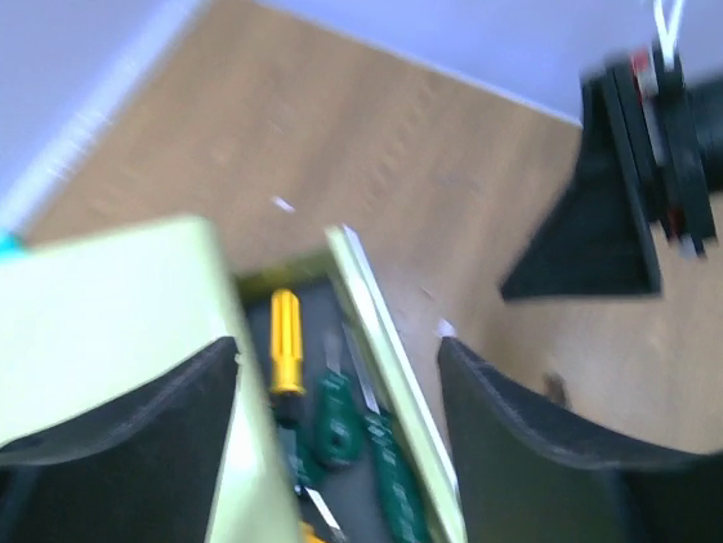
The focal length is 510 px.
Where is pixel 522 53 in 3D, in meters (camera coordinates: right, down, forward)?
(0.170, -0.230, 0.538)

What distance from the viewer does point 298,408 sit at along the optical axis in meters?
0.332

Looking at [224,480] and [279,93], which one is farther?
[279,93]

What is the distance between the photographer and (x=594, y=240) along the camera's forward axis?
22.8cm

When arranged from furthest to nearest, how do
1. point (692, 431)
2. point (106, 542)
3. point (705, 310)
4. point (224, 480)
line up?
point (705, 310) > point (692, 431) > point (224, 480) > point (106, 542)

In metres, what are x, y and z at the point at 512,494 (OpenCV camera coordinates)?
(0.024, 0.036, 0.080)

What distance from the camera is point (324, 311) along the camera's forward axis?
14.26 inches

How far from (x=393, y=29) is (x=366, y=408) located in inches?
17.53

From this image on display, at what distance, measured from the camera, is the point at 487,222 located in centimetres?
47.7

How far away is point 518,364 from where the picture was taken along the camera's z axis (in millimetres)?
431

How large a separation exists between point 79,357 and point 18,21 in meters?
0.383

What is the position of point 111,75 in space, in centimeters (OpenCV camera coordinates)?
(-26.1, -20.5, 52.6)

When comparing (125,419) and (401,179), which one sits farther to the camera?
(401,179)

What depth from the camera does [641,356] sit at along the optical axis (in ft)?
1.430

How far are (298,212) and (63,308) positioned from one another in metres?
0.260

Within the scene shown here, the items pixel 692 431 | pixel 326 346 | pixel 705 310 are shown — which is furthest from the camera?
pixel 705 310

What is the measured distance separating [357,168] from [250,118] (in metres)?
0.122

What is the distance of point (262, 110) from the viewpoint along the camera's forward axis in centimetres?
51.5

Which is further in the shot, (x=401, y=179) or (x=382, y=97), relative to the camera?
(x=382, y=97)

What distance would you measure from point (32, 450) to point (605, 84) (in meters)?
0.213

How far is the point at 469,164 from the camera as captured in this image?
498 millimetres

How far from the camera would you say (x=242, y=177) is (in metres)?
0.488

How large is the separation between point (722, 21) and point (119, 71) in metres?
0.566
